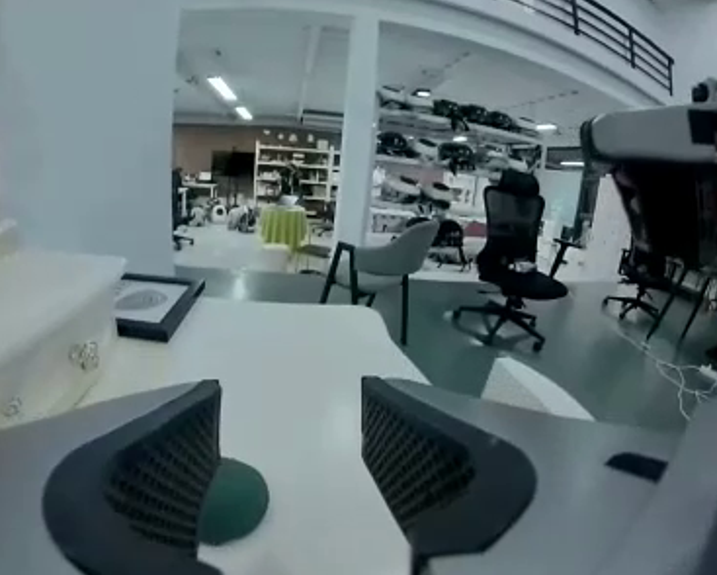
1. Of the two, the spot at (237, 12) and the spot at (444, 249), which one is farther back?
spot at (444, 249)
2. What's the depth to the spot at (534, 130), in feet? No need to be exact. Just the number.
9
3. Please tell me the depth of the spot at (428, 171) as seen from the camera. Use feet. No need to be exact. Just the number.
9
